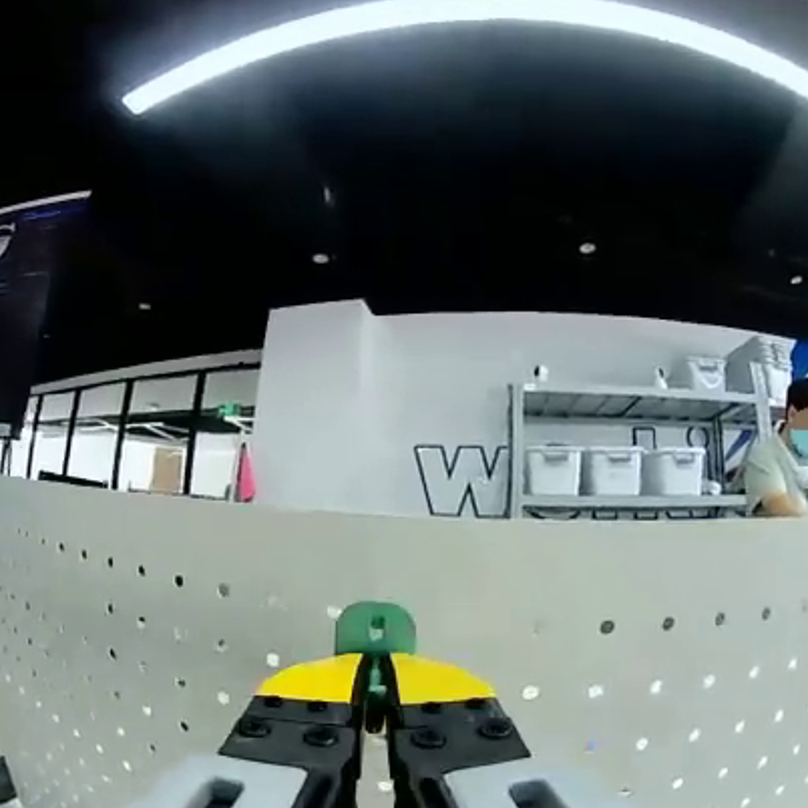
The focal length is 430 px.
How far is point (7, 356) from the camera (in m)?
0.369
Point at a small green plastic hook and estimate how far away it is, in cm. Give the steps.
Pixel: (376, 624)
Edge pixels: (336, 629), (415, 629)
Size in the image = 415 − 336 = 79 px
Real size ≈ 2.4 cm
Depth = focal length × real size ÷ size in the image = 430 × 2.4 ÷ 79 = 13.1 cm
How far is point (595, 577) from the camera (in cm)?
13.0
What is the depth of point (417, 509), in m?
2.584
